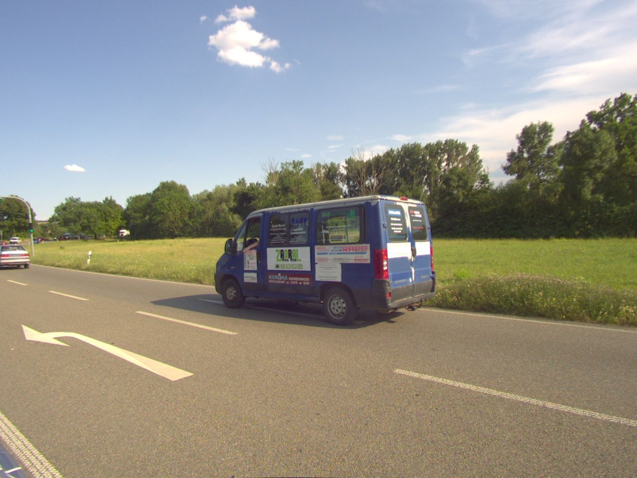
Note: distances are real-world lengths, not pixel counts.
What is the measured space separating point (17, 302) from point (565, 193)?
41.2 metres

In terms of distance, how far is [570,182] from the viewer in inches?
1538

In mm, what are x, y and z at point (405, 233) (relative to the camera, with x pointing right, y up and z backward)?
(1265, 80, -5858)

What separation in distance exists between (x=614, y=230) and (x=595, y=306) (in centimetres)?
3232

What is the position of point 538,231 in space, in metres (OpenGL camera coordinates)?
(19.93, 0.67, -37.33)

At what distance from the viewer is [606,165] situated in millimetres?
34758

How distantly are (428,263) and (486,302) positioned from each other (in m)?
1.20

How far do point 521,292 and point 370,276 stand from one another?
3.32 meters

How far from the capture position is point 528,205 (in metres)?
38.6

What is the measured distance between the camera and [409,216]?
19.4 ft

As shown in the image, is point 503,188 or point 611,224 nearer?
point 611,224

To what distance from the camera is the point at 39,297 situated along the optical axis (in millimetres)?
10725

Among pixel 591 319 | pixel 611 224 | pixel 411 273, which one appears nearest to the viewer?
pixel 411 273

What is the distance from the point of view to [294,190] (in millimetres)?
68832

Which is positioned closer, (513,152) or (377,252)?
(377,252)

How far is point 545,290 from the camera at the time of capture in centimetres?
755

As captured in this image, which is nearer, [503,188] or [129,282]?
[129,282]

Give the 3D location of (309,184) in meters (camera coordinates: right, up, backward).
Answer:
(-1.70, 9.51, -71.41)

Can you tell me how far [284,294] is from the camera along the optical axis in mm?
7343

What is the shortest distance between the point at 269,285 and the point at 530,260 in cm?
1142

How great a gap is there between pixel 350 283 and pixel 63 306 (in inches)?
279

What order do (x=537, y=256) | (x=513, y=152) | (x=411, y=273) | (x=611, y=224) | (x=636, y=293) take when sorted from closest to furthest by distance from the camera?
(x=411, y=273), (x=636, y=293), (x=537, y=256), (x=611, y=224), (x=513, y=152)

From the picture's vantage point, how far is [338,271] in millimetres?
6607
